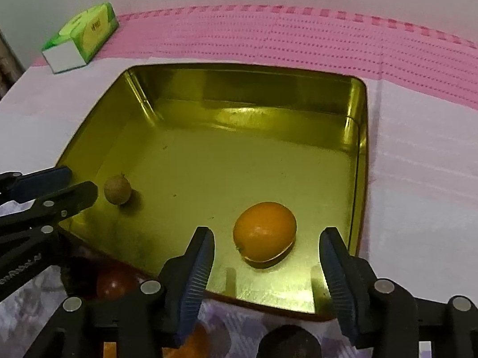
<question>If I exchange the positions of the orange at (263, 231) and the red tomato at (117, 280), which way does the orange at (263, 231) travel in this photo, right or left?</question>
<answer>left</answer>
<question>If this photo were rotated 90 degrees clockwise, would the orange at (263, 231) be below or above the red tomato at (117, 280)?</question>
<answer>below</answer>
